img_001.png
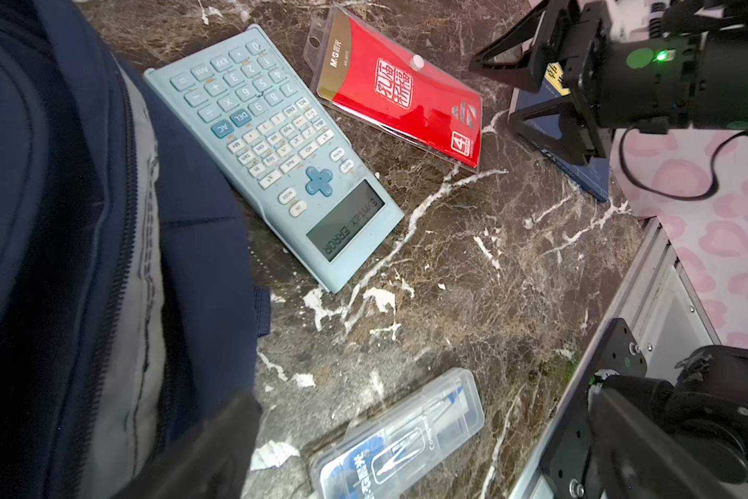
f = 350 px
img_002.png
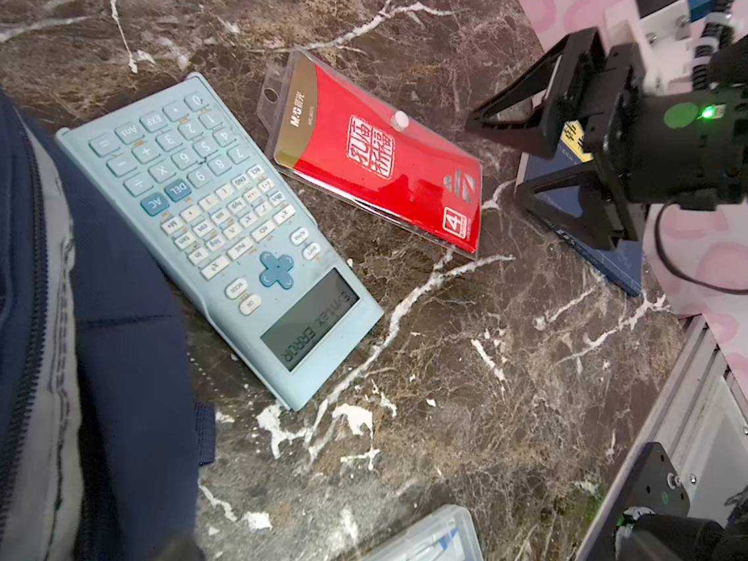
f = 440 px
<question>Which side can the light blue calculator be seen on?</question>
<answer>left</answer>
